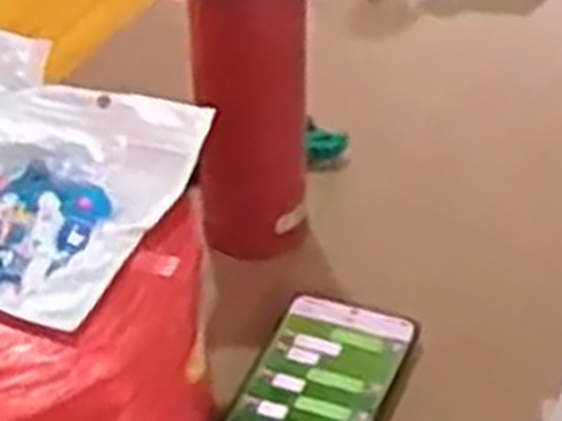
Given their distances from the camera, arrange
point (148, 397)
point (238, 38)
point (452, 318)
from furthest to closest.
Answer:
point (452, 318) → point (238, 38) → point (148, 397)

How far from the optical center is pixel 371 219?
0.80 m

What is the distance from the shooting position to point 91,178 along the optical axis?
25.11 inches

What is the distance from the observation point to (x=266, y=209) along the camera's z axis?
763mm

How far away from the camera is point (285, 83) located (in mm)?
723

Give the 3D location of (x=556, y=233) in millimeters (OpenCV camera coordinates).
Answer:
(167, 14, 807)

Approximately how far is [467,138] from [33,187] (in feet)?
1.12

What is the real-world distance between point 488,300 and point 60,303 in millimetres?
289

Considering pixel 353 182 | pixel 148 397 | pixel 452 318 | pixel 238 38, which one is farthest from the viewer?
pixel 353 182

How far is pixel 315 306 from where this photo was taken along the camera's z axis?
2.419ft

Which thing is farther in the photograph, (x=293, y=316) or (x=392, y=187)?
(x=392, y=187)

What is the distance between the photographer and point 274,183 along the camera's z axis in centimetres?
76.4

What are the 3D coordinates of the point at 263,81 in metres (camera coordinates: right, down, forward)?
(-0.010, -0.070, 0.706)

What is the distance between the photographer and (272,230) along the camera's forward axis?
773 millimetres

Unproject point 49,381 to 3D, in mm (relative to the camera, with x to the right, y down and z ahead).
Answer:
(-100, 74, 551)

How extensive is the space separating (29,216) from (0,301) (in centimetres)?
5.0

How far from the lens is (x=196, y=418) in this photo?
2.107 feet

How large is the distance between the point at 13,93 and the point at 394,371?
0.25 meters

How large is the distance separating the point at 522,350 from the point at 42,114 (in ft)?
0.98

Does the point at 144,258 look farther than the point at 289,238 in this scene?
No

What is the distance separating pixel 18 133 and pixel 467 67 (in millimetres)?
389

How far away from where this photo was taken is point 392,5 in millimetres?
1013

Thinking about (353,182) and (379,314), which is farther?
(353,182)
